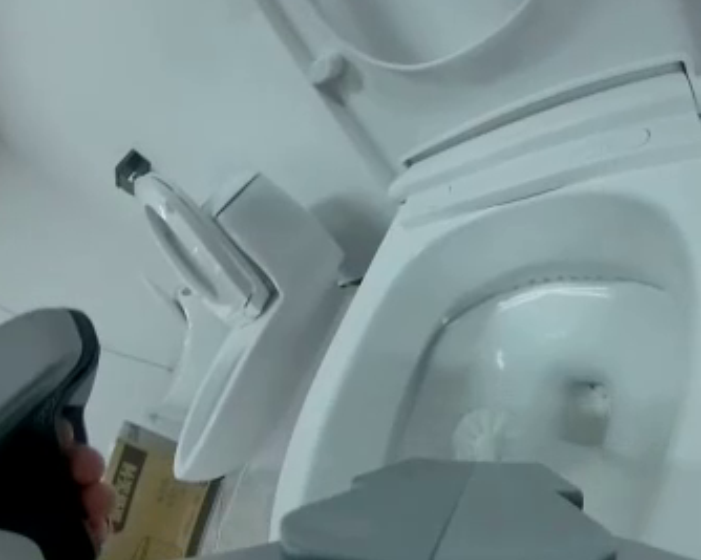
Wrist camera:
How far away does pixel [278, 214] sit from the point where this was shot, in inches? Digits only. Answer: 32.3
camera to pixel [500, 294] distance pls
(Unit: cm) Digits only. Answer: 33.9
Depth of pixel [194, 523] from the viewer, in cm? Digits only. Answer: 132.4
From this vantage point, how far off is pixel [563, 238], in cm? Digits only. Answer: 24.7
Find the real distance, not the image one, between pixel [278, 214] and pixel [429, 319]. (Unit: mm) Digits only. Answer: 585
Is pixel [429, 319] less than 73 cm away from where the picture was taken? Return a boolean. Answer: true
